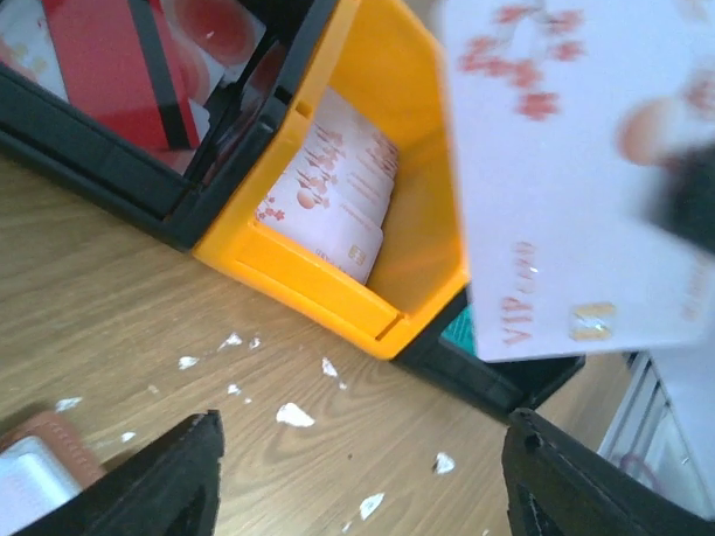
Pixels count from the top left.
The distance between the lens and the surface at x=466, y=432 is 32.2 centimeters.
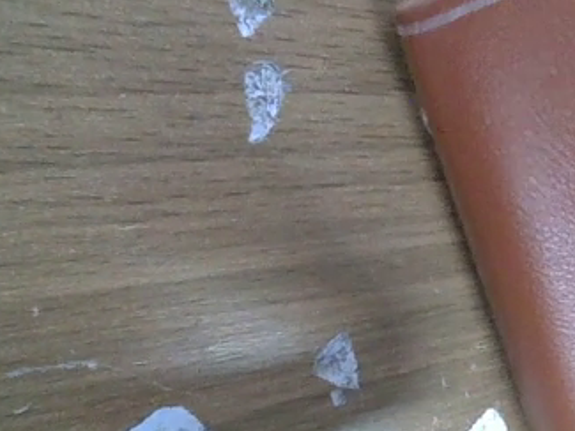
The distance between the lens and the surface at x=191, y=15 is 8.4 centimeters.
